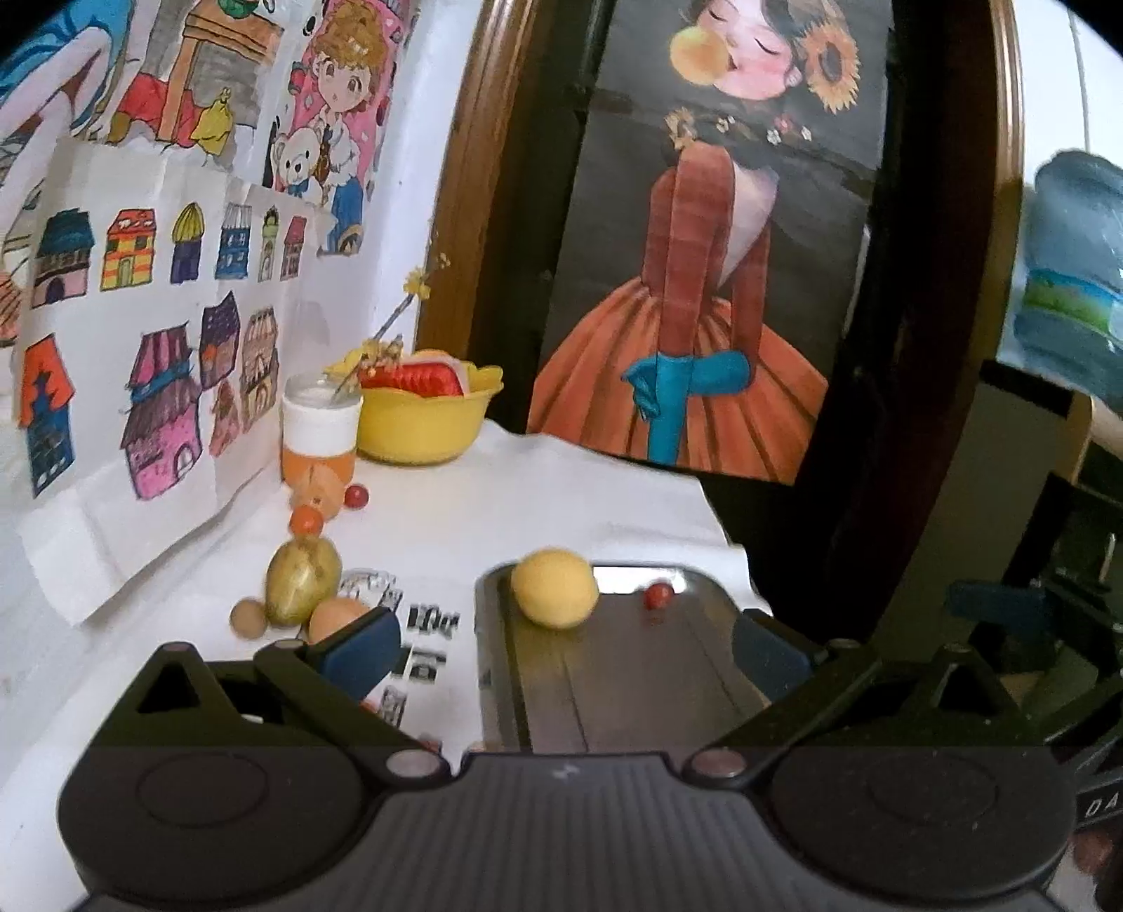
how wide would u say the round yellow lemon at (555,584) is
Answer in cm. About 5.8 cm across.
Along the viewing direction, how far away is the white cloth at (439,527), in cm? Looks like 48.4 cm.
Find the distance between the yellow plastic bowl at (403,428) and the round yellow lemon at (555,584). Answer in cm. About 27.7 cm, straight-line.
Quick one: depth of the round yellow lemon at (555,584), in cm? Approximately 36.0 cm.
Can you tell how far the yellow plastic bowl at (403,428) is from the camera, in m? 0.539 m, roughly.
